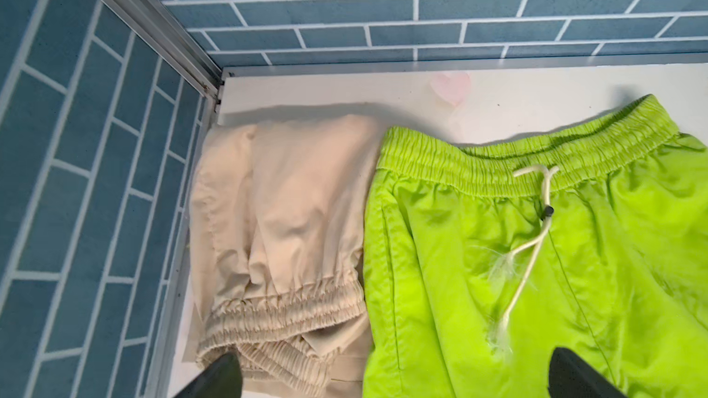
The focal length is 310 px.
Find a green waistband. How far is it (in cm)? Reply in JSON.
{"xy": [593, 148], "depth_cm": 38.0}
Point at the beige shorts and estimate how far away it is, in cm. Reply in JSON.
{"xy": [283, 177], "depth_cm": 35.7}
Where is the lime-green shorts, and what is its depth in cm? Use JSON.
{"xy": [673, 283], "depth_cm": 33.0}
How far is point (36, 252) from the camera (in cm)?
27.5
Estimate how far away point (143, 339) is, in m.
0.377
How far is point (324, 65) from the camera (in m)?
0.454
